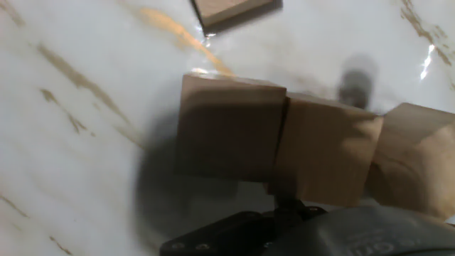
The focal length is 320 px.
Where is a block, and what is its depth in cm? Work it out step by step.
Location: (231, 106)
Endpoints: (179, 122), (278, 132)
Apparent span = sqrt((278 - 179)^2 + (132 - 122)^2) = 100 px
Real span ≈ 5.7 cm
Depth = focal length * real span / apparent span = 320 * 5.7 / 100 = 18.2 cm
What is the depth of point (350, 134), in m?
0.190
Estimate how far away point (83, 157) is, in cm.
24.0
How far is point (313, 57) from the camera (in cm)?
23.7
